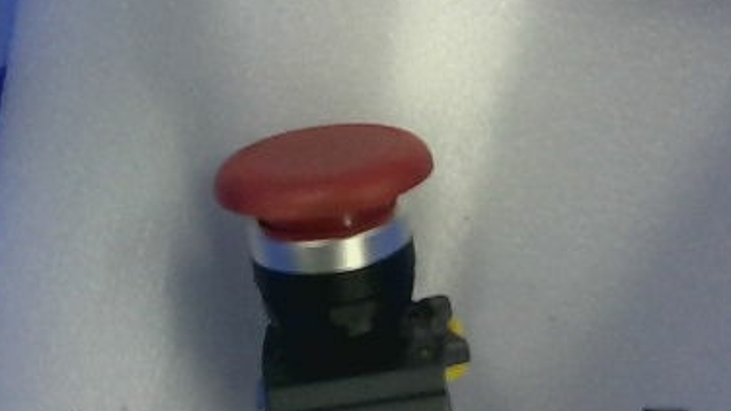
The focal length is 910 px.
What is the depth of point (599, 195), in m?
0.184
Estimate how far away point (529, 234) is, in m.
0.185
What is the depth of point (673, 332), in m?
0.188
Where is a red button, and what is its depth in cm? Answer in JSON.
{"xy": [324, 180], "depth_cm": 15.3}
